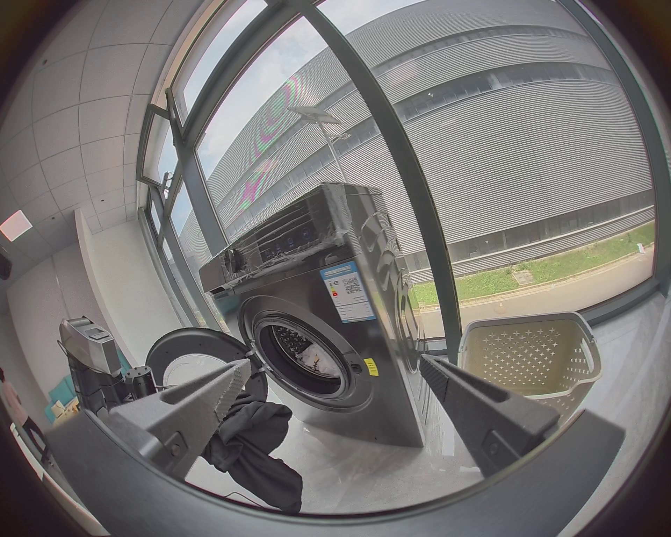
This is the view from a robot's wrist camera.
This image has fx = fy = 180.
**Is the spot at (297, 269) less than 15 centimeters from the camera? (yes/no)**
no

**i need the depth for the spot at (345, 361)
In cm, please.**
37

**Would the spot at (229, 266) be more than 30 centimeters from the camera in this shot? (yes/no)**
yes

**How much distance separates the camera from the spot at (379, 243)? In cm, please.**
36

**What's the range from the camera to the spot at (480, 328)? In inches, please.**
17

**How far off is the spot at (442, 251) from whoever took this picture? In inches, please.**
20

